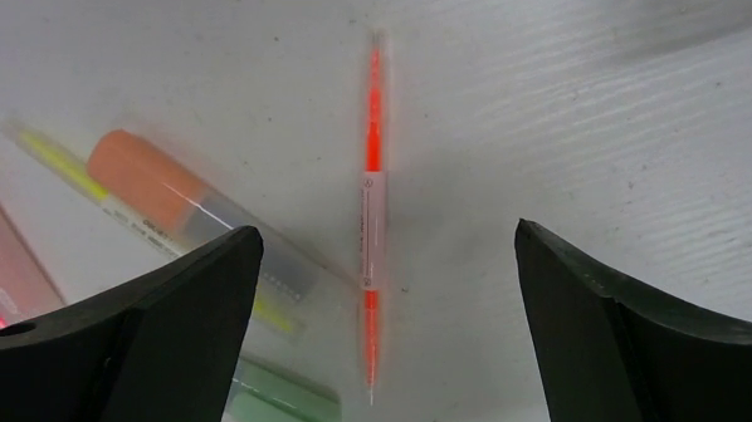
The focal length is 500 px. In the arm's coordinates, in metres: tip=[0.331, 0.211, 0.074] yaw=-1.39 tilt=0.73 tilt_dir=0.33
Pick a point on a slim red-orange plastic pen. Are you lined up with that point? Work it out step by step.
Slim red-orange plastic pen: at (371, 195)
Going straight down, the gripper lands at: (408, 200)
Offset right in the image ≈ -0.015 m
Offset up in the image ≈ 0.003 m
Image right, in the arm's axes = (cos(yaw), sin(yaw)) = (cos(-1.39), sin(-1.39)) = (0.180, -0.984)
Image up, in the arm's axes = (-sin(yaw), cos(yaw)) = (0.984, 0.180)
Move = offset right × image right + offset up × image up = -0.015 × (0.180, -0.984) + 0.003 × (0.984, 0.180) = (0.000, 0.015) m
New position = tip + move = (0.331, 0.211) + (0.000, 0.015) = (0.331, 0.226) m
Distance to move = √(0.000² + 0.015²) = 0.015 m
Lined up (within 0.02 m)? 0.015 < 0.02, so yes
